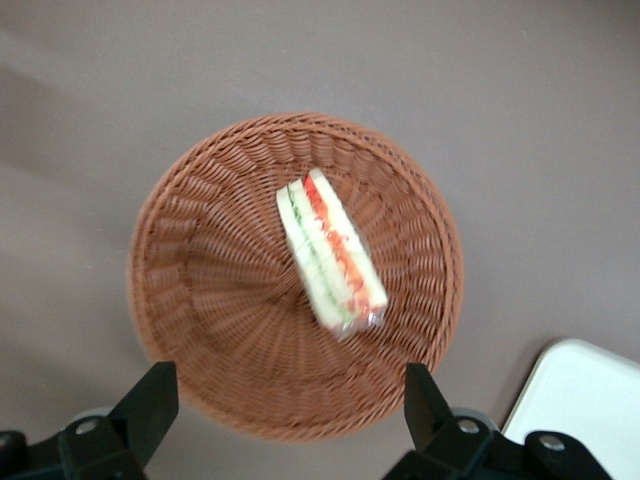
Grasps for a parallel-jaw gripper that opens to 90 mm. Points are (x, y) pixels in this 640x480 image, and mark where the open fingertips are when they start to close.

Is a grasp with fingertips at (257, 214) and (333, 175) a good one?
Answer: No

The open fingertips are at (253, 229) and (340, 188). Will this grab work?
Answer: No

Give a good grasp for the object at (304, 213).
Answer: [[292, 297], [380, 248]]

